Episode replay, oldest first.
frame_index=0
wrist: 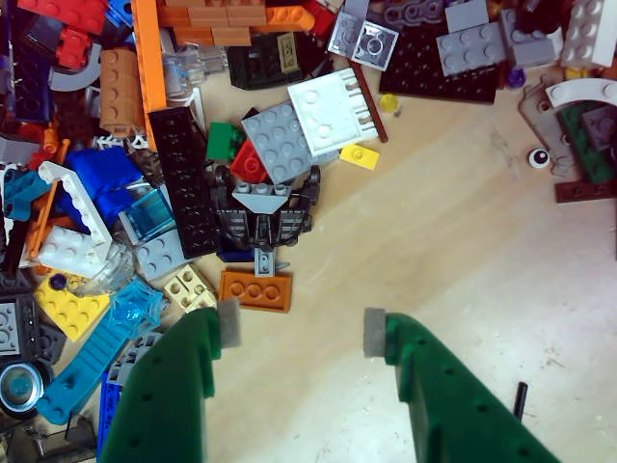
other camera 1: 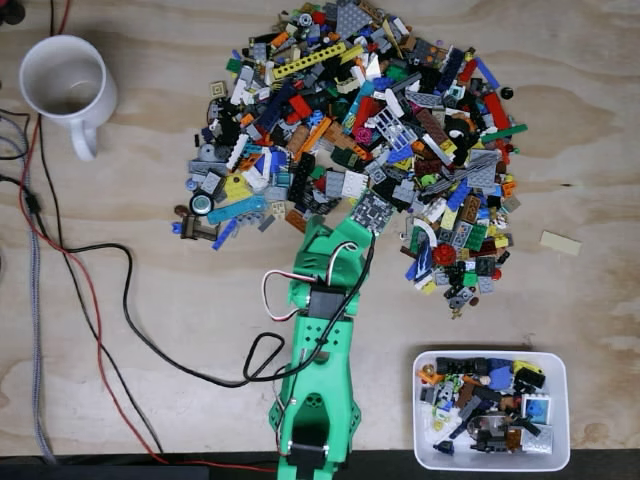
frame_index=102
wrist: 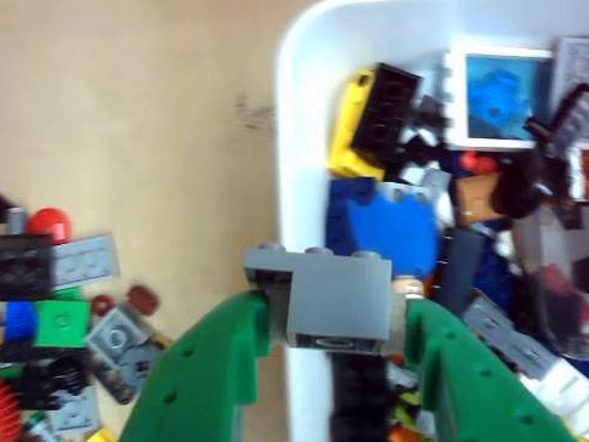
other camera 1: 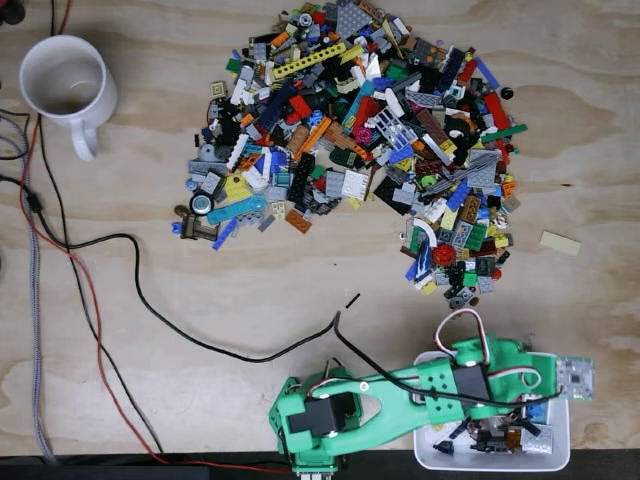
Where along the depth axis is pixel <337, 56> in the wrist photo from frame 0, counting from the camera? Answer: 194 millimeters.
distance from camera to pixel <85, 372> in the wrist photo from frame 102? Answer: It's 256 millimeters away.
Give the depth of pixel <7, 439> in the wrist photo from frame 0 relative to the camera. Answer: Estimated at 202 millimeters.
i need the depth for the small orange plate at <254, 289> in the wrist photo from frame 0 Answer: Roughly 199 millimeters.
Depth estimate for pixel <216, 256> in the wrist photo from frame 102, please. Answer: Its depth is about 257 millimeters.
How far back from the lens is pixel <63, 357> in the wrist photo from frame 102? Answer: The camera is 255 millimeters from pixel <63, 357> in the wrist photo from frame 102.
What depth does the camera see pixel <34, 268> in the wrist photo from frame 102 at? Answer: 253 millimeters, roughly.
